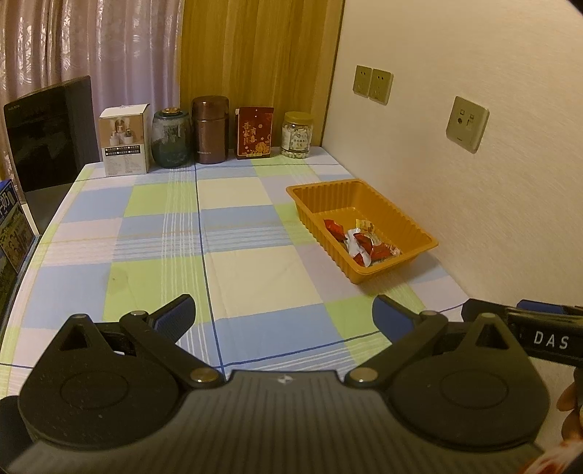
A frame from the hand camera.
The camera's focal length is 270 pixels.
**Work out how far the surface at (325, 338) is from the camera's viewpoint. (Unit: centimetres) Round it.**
About 37 centimetres from the camera.

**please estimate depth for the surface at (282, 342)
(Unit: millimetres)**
358 millimetres from the camera.

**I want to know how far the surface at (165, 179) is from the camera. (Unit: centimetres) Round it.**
Around 69 centimetres.

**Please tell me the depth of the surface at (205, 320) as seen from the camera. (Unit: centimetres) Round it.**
It's about 37 centimetres away.

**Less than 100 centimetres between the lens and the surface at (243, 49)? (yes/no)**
yes

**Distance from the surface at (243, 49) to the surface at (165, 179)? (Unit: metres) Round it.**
Around 0.46 metres, point to point.

